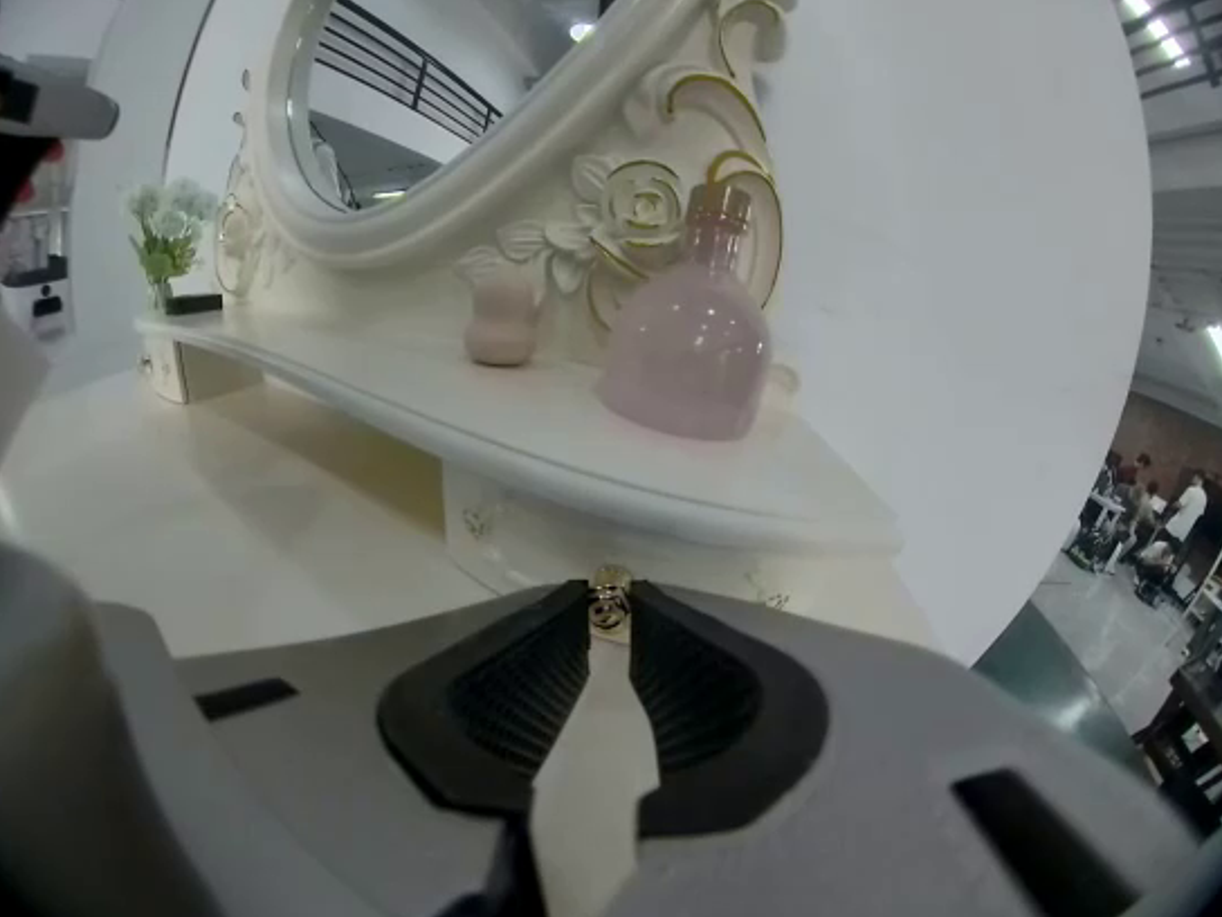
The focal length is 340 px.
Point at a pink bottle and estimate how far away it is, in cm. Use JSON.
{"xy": [688, 347], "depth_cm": 13.8}
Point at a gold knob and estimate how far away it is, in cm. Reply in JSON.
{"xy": [607, 607], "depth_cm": 10.3}
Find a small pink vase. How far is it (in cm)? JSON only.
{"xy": [502, 320], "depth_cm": 18.3}
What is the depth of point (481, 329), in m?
0.184
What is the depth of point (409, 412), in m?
0.115
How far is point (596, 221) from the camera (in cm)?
19.5
